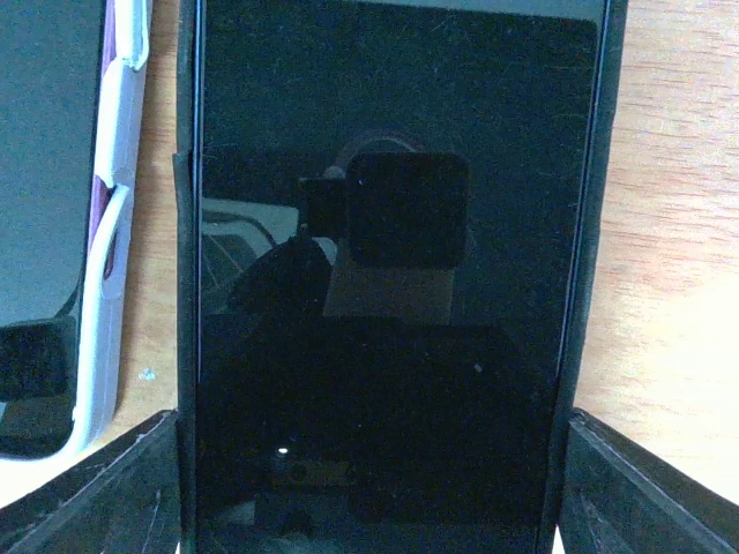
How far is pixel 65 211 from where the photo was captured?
0.286ft

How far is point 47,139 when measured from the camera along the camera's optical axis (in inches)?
3.37

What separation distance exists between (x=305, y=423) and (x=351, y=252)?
35 millimetres

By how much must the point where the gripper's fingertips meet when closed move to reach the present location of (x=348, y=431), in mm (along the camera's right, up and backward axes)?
(-4, 3, 6)

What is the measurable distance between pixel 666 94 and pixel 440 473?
0.298 feet

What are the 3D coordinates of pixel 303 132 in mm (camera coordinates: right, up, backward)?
(-11, 25, -81)

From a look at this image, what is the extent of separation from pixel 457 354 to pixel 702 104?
2.88 inches

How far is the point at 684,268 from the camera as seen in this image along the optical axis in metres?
0.098

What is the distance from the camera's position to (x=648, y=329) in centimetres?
10.0

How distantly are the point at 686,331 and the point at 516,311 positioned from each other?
46mm

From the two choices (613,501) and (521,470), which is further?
(521,470)

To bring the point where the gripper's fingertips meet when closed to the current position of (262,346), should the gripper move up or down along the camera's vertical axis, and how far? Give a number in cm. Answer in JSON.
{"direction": "up", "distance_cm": 2.0}

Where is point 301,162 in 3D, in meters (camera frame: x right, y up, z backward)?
(-0.012, 0.020, -0.082)

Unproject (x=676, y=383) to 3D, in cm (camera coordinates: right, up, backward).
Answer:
(7.0, -2.5, -10.2)

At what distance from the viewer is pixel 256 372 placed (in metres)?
0.088

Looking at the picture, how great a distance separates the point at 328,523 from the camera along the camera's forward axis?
93mm

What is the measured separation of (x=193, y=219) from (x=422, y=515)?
74 millimetres

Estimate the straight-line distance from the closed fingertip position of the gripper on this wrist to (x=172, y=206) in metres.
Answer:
0.065

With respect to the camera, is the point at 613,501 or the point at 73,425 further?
the point at 73,425

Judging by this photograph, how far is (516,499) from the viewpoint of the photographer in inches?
3.59

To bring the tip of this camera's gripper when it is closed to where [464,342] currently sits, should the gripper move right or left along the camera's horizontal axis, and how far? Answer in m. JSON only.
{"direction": "right", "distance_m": 0.018}

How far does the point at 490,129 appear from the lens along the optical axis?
8.0 centimetres

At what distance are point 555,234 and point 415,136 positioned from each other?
0.104ft

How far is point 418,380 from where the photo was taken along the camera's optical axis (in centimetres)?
8.8

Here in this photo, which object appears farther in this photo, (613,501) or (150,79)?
(150,79)
